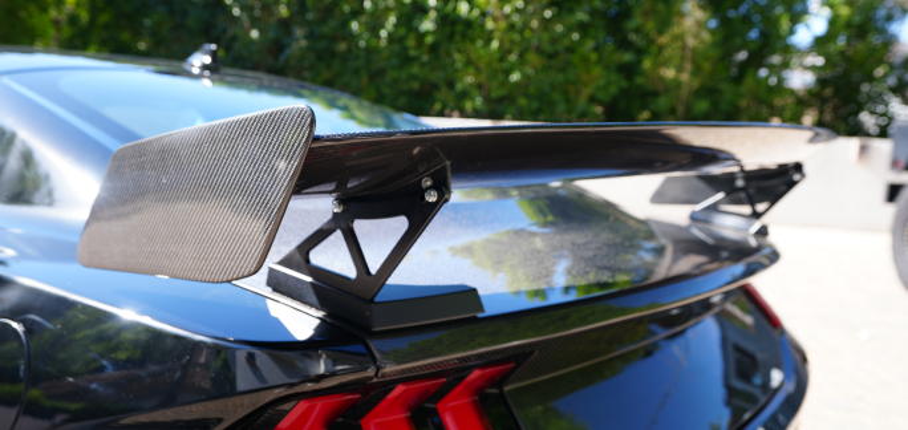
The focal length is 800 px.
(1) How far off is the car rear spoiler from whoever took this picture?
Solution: 1.16 m.
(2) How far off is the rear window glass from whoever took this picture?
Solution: 1.85 m.
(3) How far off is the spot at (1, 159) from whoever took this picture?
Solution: 1.81 m.
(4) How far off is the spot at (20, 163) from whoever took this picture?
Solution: 1.75 m.
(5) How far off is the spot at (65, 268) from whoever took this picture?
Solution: 1.45 m.
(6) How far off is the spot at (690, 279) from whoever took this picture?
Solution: 1.54 m.
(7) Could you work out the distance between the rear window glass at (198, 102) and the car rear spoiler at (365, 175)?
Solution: 0.85 m.
